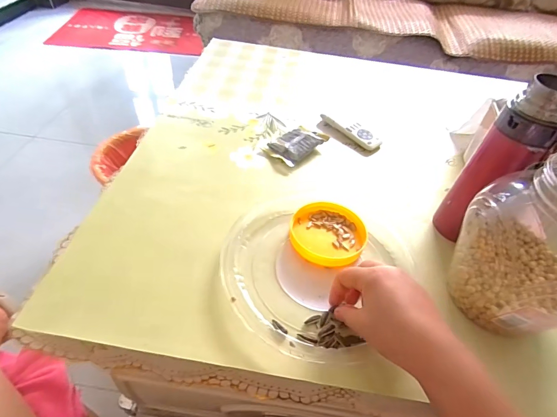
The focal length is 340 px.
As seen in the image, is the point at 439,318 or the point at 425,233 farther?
the point at 425,233

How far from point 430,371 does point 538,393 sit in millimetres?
180

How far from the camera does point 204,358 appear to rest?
34.5cm

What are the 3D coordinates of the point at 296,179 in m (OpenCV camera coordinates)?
(0.029, -0.046, 0.542)

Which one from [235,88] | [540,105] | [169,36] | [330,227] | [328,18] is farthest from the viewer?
[169,36]

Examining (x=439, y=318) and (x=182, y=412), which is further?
(x=182, y=412)

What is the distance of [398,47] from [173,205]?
1105 mm

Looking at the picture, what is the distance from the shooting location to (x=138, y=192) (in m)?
0.485

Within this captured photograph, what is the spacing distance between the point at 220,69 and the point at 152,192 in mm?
393

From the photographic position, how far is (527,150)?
14.33 inches

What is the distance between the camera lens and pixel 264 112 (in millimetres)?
661

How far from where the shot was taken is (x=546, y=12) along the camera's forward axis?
150.5cm

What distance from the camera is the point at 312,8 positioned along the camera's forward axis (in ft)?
4.086

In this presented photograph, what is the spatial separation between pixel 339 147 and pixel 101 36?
2.124 metres

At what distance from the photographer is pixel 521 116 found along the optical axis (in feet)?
1.164

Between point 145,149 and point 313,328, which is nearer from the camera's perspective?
point 313,328

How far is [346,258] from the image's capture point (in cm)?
43.0

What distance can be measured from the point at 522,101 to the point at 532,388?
29.9 centimetres

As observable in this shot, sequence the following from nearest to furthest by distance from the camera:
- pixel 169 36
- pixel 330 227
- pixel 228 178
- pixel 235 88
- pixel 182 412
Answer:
pixel 330 227 → pixel 228 178 → pixel 182 412 → pixel 235 88 → pixel 169 36

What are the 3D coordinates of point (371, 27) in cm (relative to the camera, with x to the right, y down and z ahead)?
(32.4, -63.5, 120.1)

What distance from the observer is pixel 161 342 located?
35.2cm

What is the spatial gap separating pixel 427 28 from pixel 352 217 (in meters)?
1.054

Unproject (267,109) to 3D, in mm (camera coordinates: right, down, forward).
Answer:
(-22, -194, 669)
